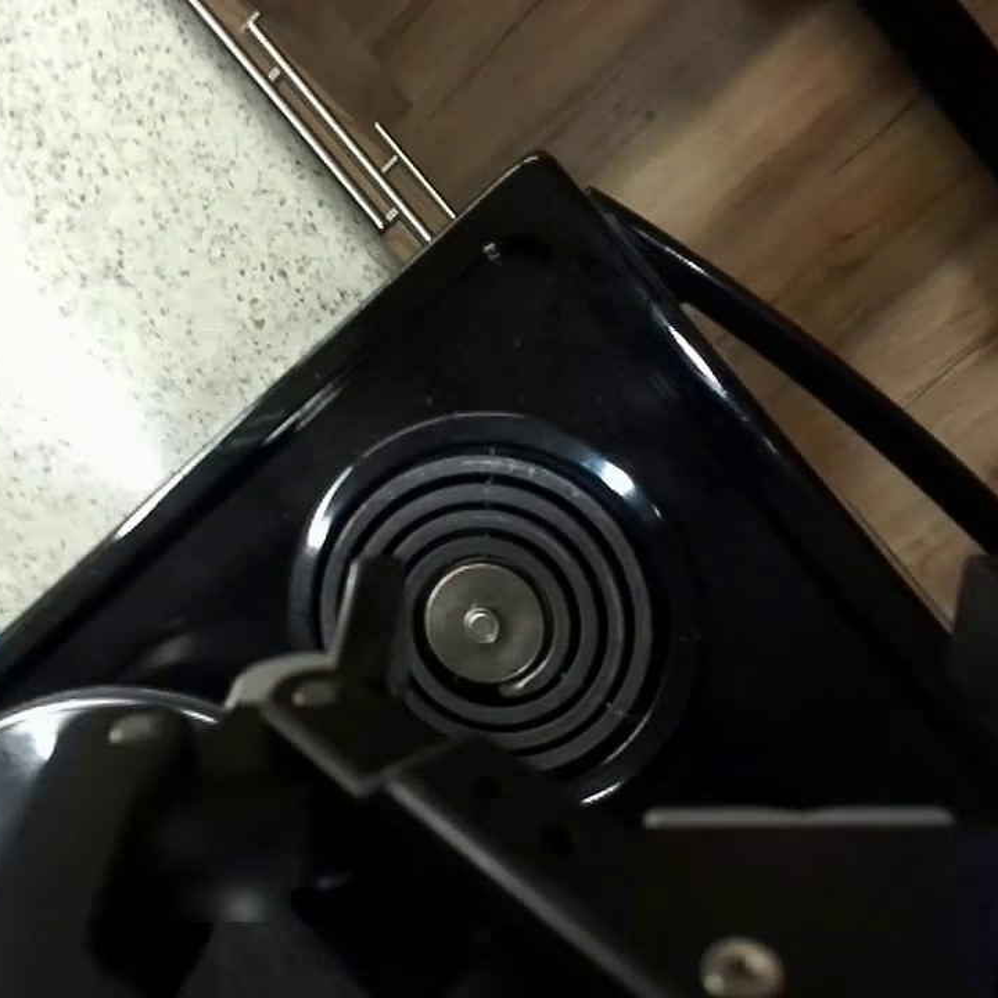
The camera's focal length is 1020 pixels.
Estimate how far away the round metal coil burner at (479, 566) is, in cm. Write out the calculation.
Physical size ~ 18.2 cm
Opposite edges: (342, 475), (681, 701)
Size in pixels = sqrt((681 - 342)**2 + (701 - 475)**2) = 407 px
Depth = focal length * physical size / size in pixels = 1020 * 18.2 / 407 = 45.6 cm
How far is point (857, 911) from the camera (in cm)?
8.5
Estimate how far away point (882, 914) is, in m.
0.085
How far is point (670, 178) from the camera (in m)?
1.245
